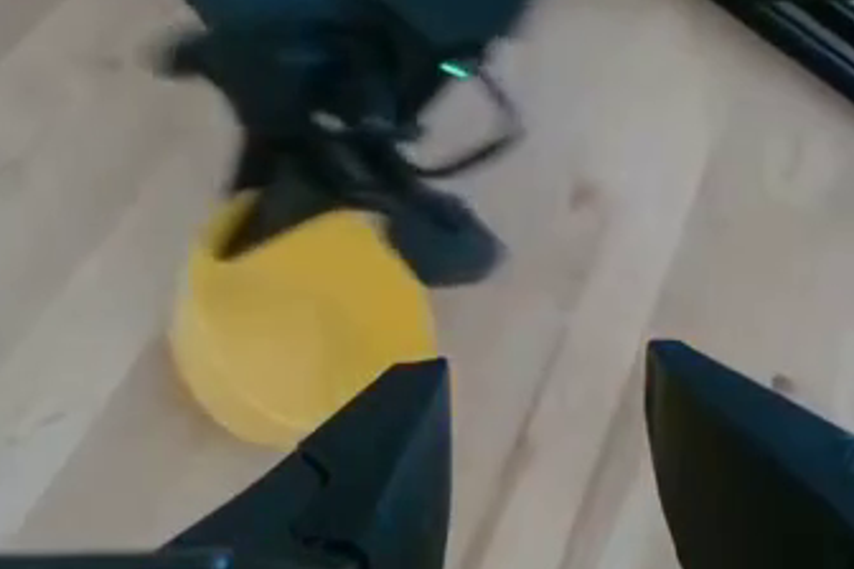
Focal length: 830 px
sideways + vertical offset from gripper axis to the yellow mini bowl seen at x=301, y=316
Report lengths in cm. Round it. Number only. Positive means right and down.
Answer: [-9, 12]
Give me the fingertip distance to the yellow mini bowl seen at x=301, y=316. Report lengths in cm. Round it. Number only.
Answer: 30
